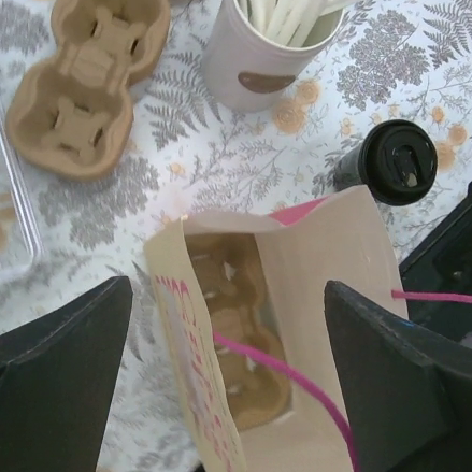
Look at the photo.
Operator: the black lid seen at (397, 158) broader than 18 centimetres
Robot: no
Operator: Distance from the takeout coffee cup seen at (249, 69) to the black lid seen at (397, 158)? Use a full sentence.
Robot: From the black lid seen at (397, 158) to the takeout coffee cup seen at (249, 69) it is 17.2 centimetres.
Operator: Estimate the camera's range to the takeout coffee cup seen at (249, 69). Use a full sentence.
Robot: The estimated depth of the takeout coffee cup seen at (249, 69) from the camera is 40.1 centimetres.
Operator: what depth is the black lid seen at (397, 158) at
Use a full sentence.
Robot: The z-distance from the camera to the black lid seen at (397, 158) is 42.5 centimetres.
